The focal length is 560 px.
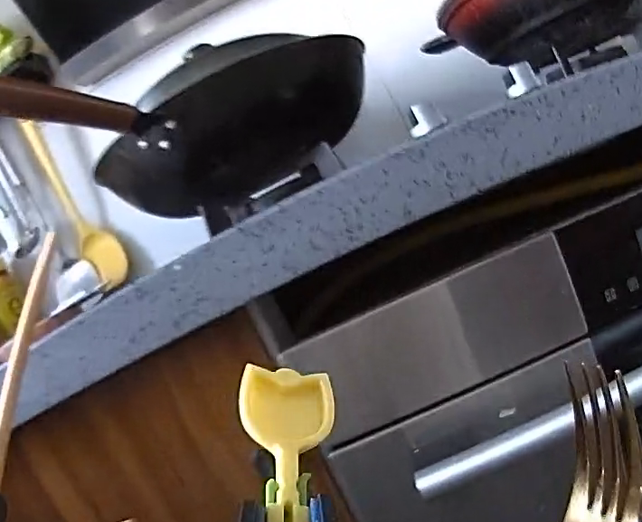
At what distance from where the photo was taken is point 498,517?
1.186ft

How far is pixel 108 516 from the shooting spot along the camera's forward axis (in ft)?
1.241

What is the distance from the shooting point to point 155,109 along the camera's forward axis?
0.506 metres

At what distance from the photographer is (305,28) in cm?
90.3

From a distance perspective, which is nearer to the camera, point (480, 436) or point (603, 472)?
point (603, 472)

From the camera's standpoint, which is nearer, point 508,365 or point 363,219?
point 363,219

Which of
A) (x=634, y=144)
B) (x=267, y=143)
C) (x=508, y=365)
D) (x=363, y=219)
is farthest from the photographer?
(x=267, y=143)

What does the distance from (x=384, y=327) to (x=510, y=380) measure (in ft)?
0.307

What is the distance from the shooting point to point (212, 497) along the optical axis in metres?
0.372

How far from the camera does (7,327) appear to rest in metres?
0.881

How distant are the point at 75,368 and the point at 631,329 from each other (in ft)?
1.258

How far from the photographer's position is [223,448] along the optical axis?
1.209 ft

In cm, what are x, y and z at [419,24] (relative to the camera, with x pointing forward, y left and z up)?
(89.0, -16.8, 41.1)

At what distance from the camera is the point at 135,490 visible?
0.375 m

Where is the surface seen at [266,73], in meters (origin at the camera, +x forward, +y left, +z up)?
(0.538, 0.052, 0.190)

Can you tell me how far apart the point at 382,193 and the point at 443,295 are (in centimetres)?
8.0

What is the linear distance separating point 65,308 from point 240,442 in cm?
66.2

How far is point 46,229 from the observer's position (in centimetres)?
91.2

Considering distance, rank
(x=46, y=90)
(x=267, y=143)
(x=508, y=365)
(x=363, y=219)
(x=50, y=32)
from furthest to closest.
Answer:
(x=50, y=32) → (x=267, y=143) → (x=46, y=90) → (x=508, y=365) → (x=363, y=219)

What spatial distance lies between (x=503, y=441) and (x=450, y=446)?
0.164ft

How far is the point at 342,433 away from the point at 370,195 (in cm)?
16.0

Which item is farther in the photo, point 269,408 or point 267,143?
point 267,143

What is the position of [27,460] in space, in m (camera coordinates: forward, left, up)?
(0.378, 0.235, -0.149)
